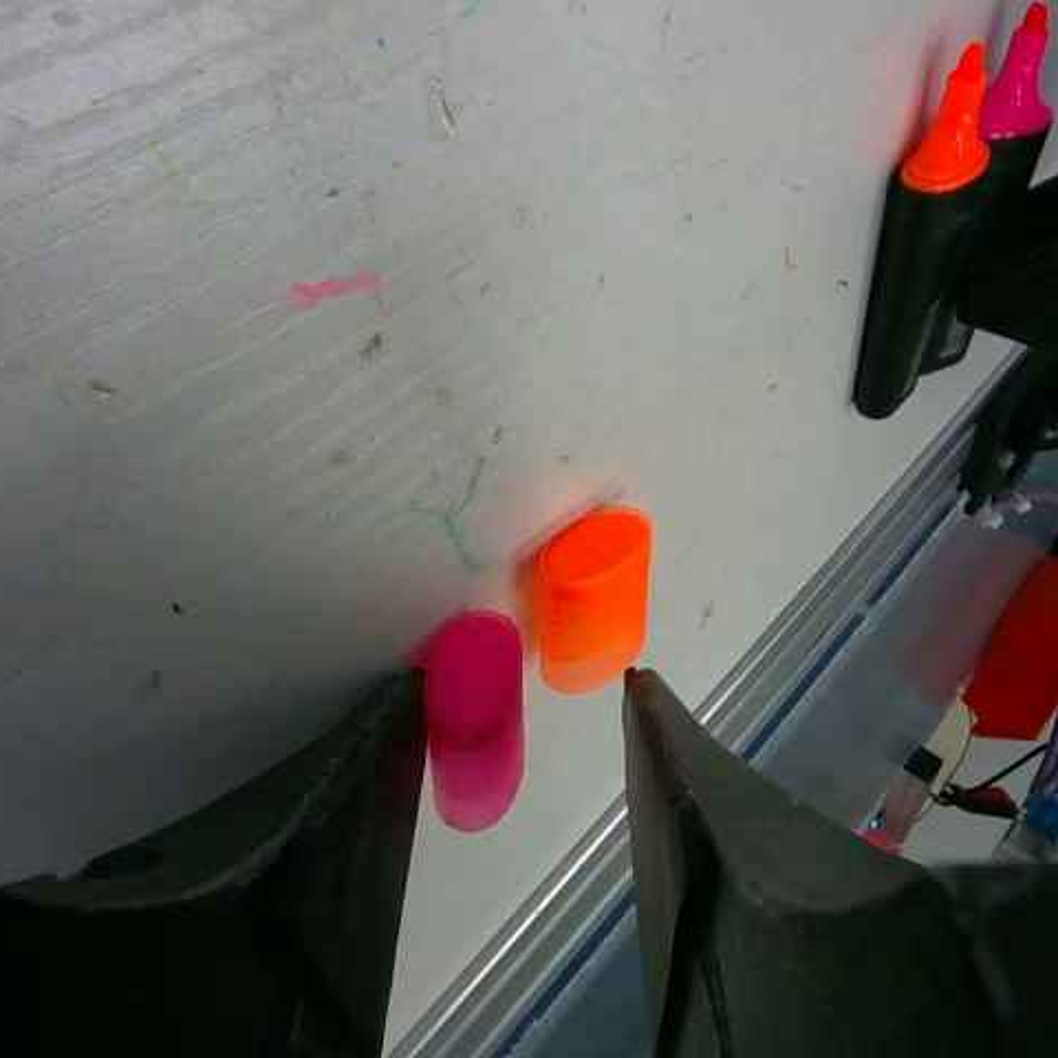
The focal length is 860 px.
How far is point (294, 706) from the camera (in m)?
0.129
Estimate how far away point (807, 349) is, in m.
0.211
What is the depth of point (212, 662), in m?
0.113
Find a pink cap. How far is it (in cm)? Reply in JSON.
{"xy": [472, 699], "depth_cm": 14.4}
